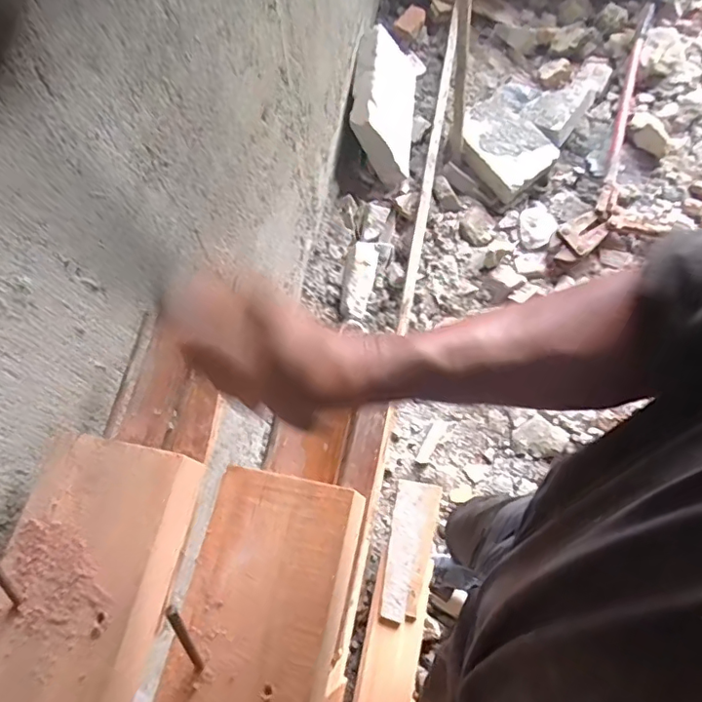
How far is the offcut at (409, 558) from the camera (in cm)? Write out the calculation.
Edges: (421, 483), (395, 623)
True size ≈ 29.8 cm
Apparent size = sqrt((421 - 395)^2 + (623 - 483)^2) = 142 px
Focal length ≈ 540 px
Depth = focal length * true size / apparent size = 540 * 29.8 / 142 = 113.3 cm
